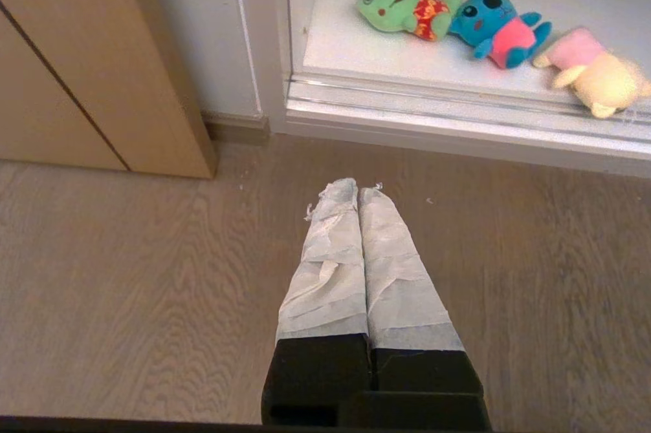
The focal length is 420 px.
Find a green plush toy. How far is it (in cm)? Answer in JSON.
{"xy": [400, 8], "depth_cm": 82.6}
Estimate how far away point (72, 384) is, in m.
0.684
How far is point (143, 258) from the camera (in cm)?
77.0
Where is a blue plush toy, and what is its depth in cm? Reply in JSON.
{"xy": [490, 26], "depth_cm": 80.7}
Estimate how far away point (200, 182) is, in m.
0.834
